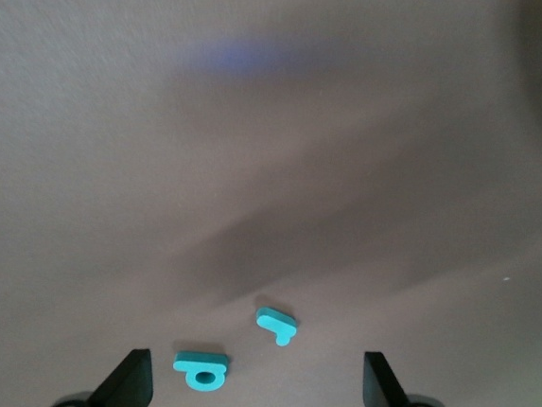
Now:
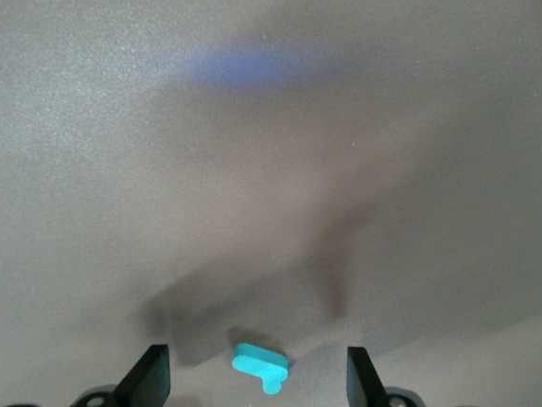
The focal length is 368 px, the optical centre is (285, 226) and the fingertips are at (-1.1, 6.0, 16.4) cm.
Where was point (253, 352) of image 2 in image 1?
[271, 314]
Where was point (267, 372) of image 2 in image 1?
[280, 329]
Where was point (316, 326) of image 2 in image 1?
[321, 296]
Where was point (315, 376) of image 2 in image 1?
[316, 334]
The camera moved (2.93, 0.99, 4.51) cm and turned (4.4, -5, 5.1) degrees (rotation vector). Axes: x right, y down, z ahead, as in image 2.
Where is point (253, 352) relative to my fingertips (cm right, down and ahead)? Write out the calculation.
In image 1: (271, 314)
Lens distortion: small
Without the rotation = (271, 314) rotated by (-4.4, 5, -5.1) degrees = (313, 344)
Disparity in x = 313 - 253 = 60 px
Pixels from centre = 313 - 285 = 28 px
Depth = (focal length × move right - pixels from centre × move ahead) / disparity = (368 × 2.93 - 28 × 4.51) / 60 = (1078.24 - 126.28) / 60 = 951.96 / 60 = 15.9 cm
Right of the camera = (x - centre x) × depth / focal length = (253 - 285) × 15.9 / 368 = -1.4 cm
Down from the camera = (y - centre y) × depth / focal length = (352 - 226) × 15.9 / 368 = 5.4 cm
From the fingertips = (right, down, depth) - fingertips = (-1.4, 5.4, 15.9) - (-1.1, 6.0, 16.4) = (-0.3, -0.6, -0.5) cm
Would closing now pinch that exact spot? yes
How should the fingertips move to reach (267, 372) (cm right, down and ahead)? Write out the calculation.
In image 1: (280, 329)
Lens distortion: small
Without the rotation = (280, 329) rotated by (-4.4, 5, -5.1) degrees = (323, 359)
Disparity in x = 323 - 267 = 56 px
Pixels from centre = 323 - 285 = 38 px
Depth = (focal length × move right - pixels from centre × move ahead) / disparity = (368 × 2.93 - 38 × 4.51) / 56 = (1078.24 - 171.38) / 56 = 906.86 / 56 = 16.2 cm
Right of the camera = (x - centre x) × depth / focal length = (267 - 285) × 16.2 / 368 = -0.8 cm
Down from the camera = (y - centre y) × depth / focal length = (372 - 226) × 16.2 / 368 = 6.4 cm
From the fingertips = (right, down, depth) - fingertips = (-0.8, 6.4, 16.2) - (-1.1, 6.0, 16.4) = (0.3, 0.4, -0.2) cm
Would closing now pinch that exact spot? yes
